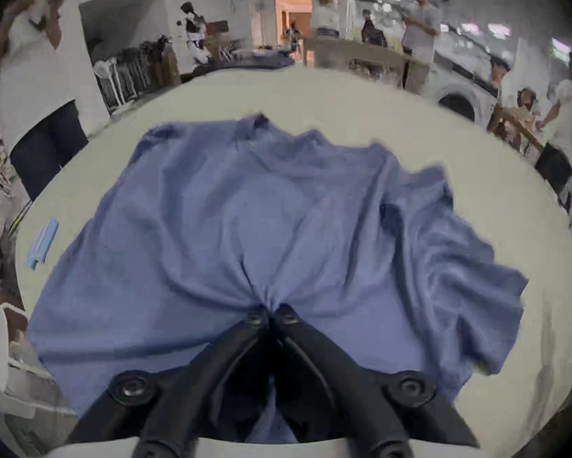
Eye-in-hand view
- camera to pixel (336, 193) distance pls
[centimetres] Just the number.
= 18.3
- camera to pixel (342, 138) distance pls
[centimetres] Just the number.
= 28.1
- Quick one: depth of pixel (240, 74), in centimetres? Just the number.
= 56.1
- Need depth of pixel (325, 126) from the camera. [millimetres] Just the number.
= 301
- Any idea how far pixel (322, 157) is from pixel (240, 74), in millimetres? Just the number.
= 631
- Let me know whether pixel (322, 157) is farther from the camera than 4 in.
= Yes.
